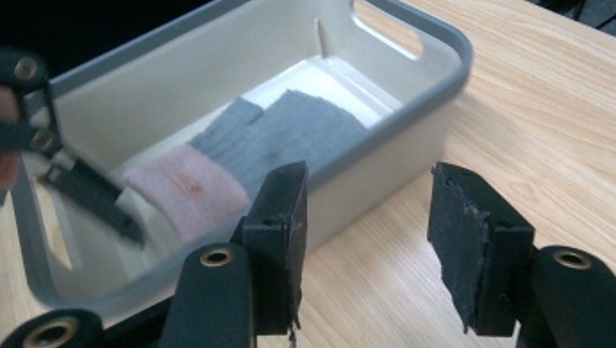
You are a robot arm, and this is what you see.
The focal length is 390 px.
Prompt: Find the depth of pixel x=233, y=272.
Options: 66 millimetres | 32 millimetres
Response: 66 millimetres

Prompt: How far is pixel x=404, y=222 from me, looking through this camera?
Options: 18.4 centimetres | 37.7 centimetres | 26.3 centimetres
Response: 26.3 centimetres

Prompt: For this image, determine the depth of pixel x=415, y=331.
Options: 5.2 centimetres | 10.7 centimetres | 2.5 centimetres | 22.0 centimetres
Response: 22.0 centimetres

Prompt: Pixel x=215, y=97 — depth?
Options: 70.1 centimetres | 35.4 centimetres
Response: 35.4 centimetres

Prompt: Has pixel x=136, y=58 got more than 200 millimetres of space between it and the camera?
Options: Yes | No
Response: Yes

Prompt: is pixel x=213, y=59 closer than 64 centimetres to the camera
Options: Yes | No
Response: Yes

